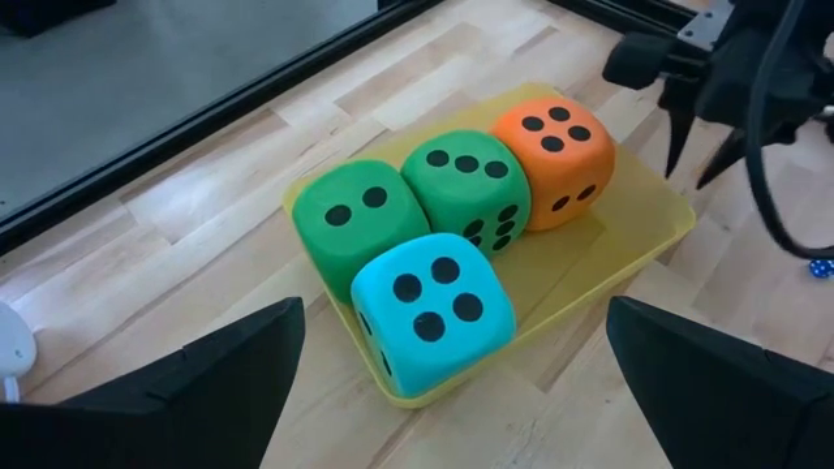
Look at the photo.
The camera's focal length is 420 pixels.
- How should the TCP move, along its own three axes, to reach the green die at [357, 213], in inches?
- 2.1 in left, 0.9 in down, 6.7 in forward.
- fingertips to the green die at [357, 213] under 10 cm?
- No.
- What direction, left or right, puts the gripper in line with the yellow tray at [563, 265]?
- Right.
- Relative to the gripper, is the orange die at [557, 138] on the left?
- No.
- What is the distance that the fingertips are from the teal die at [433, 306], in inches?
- 5.1 in.
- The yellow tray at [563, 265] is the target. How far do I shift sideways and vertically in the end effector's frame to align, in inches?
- 4.2 in right, 3.4 in down.
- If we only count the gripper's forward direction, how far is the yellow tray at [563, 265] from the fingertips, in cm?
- 22.6 cm.
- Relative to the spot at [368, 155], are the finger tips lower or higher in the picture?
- Lower.
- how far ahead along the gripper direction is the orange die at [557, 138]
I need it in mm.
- 226 mm.
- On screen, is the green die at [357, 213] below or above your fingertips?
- Above.
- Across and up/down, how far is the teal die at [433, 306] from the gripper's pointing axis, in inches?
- 0.1 in left, 2.4 in down.
